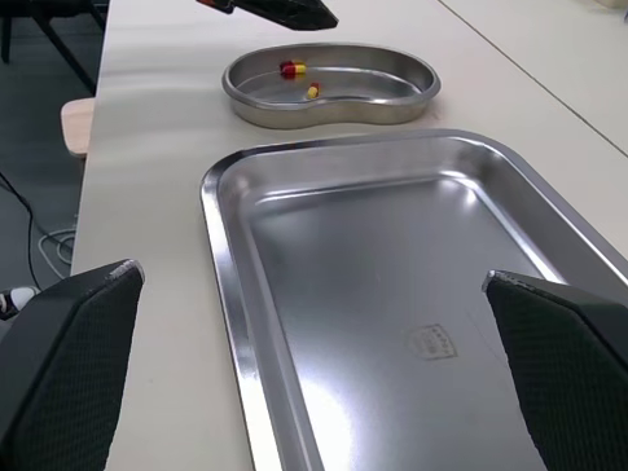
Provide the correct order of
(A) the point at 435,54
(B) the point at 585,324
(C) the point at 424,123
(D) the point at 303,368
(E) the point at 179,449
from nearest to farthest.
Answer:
1. (B) the point at 585,324
2. (E) the point at 179,449
3. (D) the point at 303,368
4. (C) the point at 424,123
5. (A) the point at 435,54

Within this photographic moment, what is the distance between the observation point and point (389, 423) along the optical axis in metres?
0.218

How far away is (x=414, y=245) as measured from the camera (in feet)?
0.996

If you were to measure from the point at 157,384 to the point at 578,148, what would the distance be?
357 mm

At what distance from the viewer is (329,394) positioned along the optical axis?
0.226 meters

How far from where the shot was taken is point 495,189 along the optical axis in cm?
34.3

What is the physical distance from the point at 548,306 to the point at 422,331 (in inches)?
6.97

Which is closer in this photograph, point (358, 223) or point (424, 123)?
point (358, 223)

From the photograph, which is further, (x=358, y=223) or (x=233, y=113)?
(x=233, y=113)

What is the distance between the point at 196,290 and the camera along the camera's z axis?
0.879ft

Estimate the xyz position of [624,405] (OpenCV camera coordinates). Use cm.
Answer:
(3.9, 2.2, 6.6)

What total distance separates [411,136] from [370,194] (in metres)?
0.049

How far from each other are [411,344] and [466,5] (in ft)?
1.762

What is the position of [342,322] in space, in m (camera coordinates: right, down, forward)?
(0.014, 0.044, 0.256)

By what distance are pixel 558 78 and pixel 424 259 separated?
311 millimetres

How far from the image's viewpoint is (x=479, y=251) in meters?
0.304

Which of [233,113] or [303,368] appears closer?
[303,368]

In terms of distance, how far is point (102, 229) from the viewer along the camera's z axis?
0.299 metres

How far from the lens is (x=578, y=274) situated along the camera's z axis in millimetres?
280

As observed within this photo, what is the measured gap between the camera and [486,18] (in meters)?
0.609

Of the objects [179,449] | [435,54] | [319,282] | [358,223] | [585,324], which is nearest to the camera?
[585,324]

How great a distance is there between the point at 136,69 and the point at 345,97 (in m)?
0.211

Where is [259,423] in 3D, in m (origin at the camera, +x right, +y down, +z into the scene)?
(-0.021, 0.072, 0.190)
